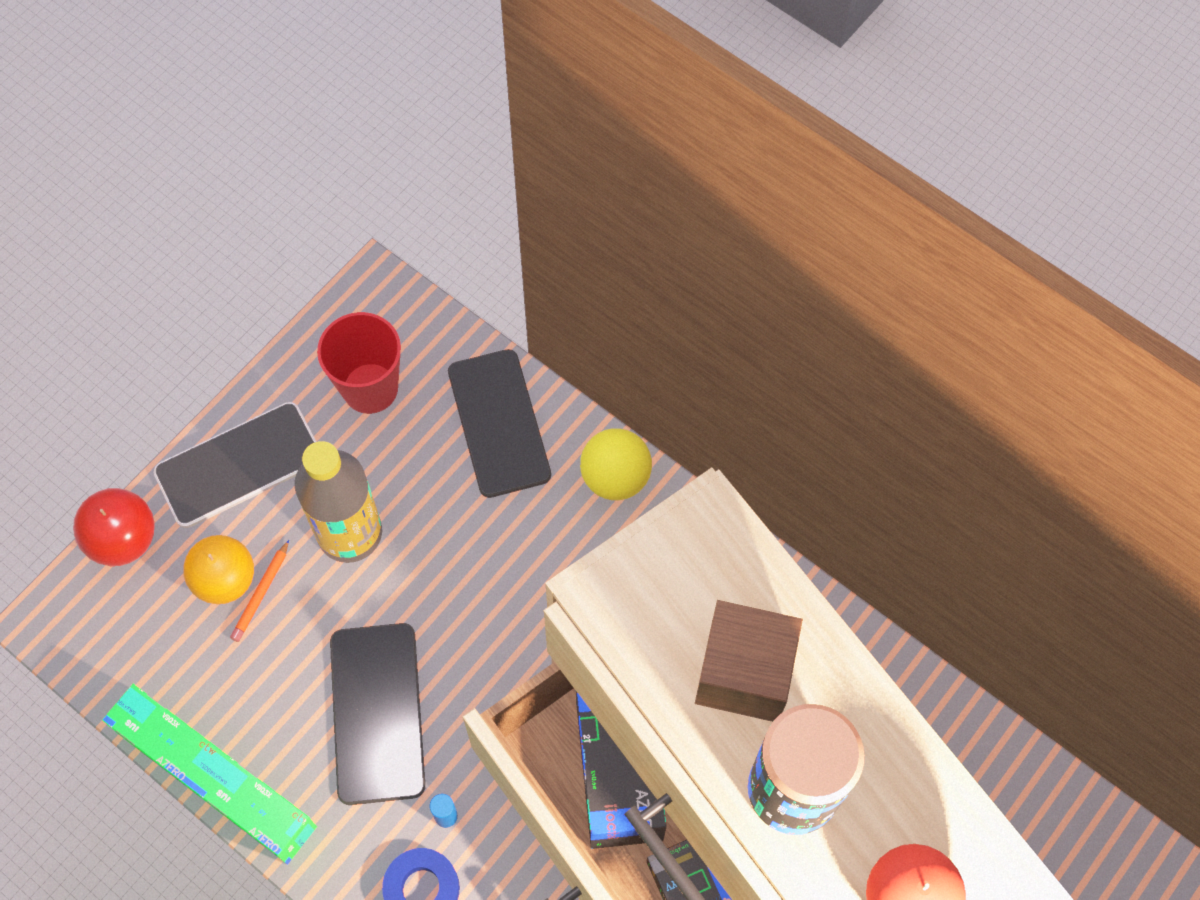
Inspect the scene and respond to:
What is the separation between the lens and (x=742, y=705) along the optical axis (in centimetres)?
118.9

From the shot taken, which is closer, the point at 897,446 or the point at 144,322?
the point at 897,446

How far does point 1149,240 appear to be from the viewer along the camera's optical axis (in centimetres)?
246.1

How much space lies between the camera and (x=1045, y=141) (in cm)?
252.7

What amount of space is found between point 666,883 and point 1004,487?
56.1 cm

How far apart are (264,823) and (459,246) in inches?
48.09

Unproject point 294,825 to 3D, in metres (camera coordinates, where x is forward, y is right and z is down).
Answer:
(1.396, -0.256, 0.315)

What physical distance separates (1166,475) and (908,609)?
675 mm

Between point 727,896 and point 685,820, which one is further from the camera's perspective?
point 727,896

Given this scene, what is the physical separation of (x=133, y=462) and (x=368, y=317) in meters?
0.90

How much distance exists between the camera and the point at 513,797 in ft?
4.55

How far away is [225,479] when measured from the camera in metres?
1.56

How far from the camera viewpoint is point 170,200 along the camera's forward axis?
2.48m

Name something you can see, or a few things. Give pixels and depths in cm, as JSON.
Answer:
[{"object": "can", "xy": [805, 769], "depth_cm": 107.7}, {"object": "pen", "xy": [259, 593], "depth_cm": 151.5}]

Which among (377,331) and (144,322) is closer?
(377,331)

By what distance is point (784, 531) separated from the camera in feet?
7.17

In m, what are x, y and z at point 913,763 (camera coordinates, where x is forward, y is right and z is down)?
(1.202, 0.226, 0.226)

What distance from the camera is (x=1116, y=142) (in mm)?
2527
